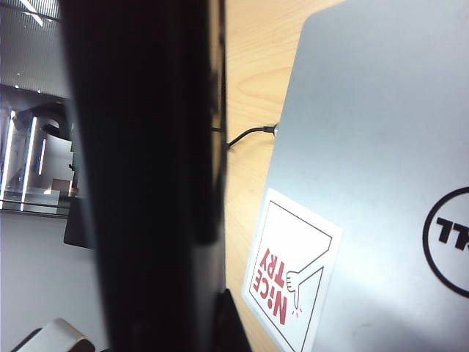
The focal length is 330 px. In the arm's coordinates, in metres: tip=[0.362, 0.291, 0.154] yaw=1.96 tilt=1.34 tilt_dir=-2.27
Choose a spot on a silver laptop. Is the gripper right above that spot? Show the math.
Silver laptop: at (371, 149)
Where the gripper would land: (425, 323)
Offset right in the image ~ -0.003 m
Offset up in the image ~ 0.081 m
Image right, in the arm's axes = (cos(yaw), sin(yaw)) = (cos(1.96), sin(1.96)) = (-0.379, 0.925)
Image up, in the arm's axes = (-sin(yaw), cos(yaw)) = (-0.925, -0.379)
Move = offset right * image right + offset up * image up = -0.003 * (-0.379, 0.925) + 0.081 * (-0.925, -0.379) = (-0.074, -0.033) m
New position = tip + move = (0.362, 0.291) + (-0.074, -0.033) = (0.288, 0.258) m
Distance to move = sqrt((-0.074)**2 + (-0.033)**2) = 0.081 m
Lined up (within 0.02 m)? 0.081 >= 0.02, so no
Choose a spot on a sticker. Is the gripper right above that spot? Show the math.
Sticker: at (295, 245)
Where the gripper would land: (425, 323)
Offset right in the image ~ -0.079 m
Offset up in the image ~ 0.051 m
Image right, in the arm's axes = (cos(yaw), sin(yaw)) = (cos(1.96), sin(1.96)) = (-0.379, 0.925)
Image up, in the arm's axes = (-sin(yaw), cos(yaw)) = (-0.925, -0.379)
Move = offset right * image right + offset up * image up = -0.079 * (-0.379, 0.925) + 0.051 * (-0.925, -0.379) = (-0.017, -0.092) m
New position = tip + move = (0.362, 0.291) + (-0.017, -0.092) = (0.345, 0.199) m
Distance to move = sqrt((-0.017)**2 + (-0.092)**2) = 0.094 m
Lined up (within 0.02 m)? 0.094 >= 0.02, so no
